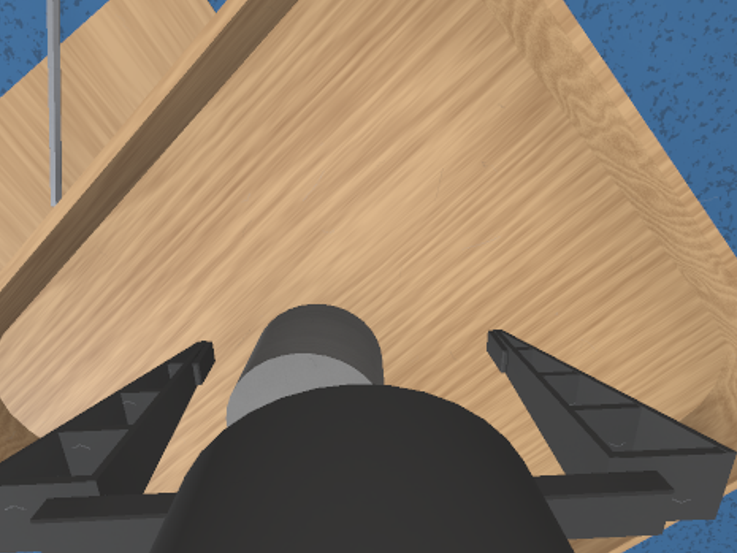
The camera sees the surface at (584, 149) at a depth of 16.2cm.
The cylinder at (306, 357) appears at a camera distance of 14.2cm.
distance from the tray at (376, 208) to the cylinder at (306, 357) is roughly 6.7cm
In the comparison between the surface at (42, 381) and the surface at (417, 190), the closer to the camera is the surface at (417, 190).
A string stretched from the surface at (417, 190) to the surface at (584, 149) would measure 6.6cm.
